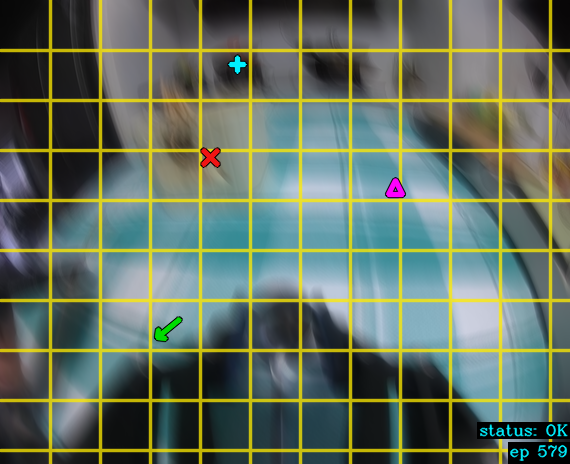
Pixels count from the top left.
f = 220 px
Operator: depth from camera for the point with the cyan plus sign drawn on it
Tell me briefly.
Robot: Roughly 25.9 inches from the viewpoint.
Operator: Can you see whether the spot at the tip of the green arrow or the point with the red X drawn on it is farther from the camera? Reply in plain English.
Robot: Looks like the point with the red X drawn on it.
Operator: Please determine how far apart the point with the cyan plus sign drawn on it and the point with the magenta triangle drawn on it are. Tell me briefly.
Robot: Somewhere around 33.1 inches.
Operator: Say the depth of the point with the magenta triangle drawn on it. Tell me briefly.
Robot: Estimated at 10.9 inches.
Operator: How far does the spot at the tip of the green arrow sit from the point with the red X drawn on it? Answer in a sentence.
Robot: I'd say 7.4 inches.
